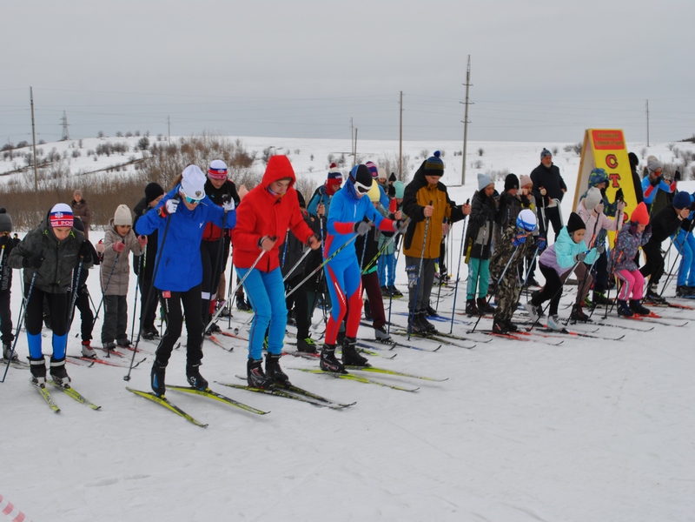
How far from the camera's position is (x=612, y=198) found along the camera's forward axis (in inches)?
481

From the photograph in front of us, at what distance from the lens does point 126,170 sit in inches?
1954

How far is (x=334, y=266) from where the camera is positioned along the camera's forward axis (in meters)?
5.88

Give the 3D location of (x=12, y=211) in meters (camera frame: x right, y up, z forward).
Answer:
(-16.07, 2.36, 30.94)

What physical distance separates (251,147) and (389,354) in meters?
66.9

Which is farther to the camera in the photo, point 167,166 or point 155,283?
point 167,166

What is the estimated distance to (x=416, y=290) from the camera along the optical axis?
738 cm

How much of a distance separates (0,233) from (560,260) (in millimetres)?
6301

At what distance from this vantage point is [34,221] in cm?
2970

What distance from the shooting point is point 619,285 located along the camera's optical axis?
9211mm

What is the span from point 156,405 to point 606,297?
707 cm

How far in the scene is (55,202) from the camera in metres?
31.6

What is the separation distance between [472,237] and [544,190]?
2541mm

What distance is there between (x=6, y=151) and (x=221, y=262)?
77051 millimetres

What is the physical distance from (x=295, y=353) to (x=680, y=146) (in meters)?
48.4

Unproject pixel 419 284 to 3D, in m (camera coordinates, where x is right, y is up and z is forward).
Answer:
(0.84, -0.28, 7.53)

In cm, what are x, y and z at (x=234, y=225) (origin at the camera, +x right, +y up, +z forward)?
(-92, 29, 525)

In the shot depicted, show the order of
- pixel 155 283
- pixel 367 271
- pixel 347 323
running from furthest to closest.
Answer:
pixel 367 271
pixel 347 323
pixel 155 283

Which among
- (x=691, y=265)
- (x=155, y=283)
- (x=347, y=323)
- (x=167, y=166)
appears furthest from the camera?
(x=167, y=166)

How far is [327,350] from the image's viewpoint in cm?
593

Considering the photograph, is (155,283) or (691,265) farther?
(691,265)

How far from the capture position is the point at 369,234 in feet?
25.7
